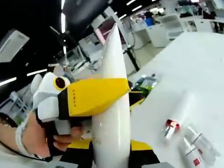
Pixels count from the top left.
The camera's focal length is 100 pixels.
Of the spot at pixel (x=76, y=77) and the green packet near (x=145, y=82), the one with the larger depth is the spot at pixel (x=76, y=77).
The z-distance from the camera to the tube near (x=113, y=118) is 2.9in.
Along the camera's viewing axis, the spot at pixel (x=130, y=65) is 84.3in out.
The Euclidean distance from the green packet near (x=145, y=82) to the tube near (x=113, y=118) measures 15.0in.
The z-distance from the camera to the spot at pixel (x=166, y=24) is 55.8in.
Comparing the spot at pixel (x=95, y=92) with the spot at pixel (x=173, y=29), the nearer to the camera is the spot at pixel (x=95, y=92).
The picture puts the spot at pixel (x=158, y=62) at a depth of 19.9in.
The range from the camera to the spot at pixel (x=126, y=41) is 22.5in.
